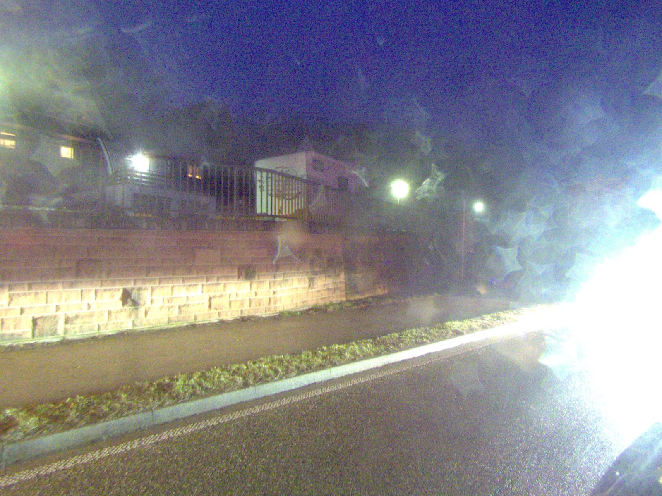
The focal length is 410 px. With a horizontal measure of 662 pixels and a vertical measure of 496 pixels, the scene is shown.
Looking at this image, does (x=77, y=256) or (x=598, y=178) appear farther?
(x=598, y=178)

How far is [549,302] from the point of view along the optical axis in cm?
1027

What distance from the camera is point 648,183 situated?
55.9m

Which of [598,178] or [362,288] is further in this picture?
[598,178]

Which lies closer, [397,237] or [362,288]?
[362,288]

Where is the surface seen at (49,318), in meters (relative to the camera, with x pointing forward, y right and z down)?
(5.42, -3.83, 0.93)

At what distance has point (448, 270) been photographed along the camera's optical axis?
20.4m

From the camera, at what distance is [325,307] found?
9011 millimetres

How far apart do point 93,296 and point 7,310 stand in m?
1.01

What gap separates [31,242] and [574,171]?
3215 centimetres

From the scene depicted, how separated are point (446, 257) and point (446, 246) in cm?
67

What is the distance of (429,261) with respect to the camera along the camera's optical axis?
17.6 metres

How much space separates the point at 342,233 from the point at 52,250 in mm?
6694

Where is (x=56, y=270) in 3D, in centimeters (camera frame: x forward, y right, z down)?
(550, -379, 30)

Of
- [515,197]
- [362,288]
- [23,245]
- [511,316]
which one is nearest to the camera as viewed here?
[23,245]

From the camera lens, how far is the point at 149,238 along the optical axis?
638 centimetres

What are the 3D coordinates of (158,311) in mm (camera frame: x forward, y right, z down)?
(6421, -2752, 964)

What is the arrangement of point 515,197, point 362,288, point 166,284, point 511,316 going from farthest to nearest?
1. point 515,197
2. point 362,288
3. point 511,316
4. point 166,284

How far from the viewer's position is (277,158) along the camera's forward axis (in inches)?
557

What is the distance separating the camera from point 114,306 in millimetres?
6018

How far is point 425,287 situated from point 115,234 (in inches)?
500

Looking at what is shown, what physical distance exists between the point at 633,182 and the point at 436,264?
13.8 metres

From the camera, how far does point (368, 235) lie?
12.2 metres
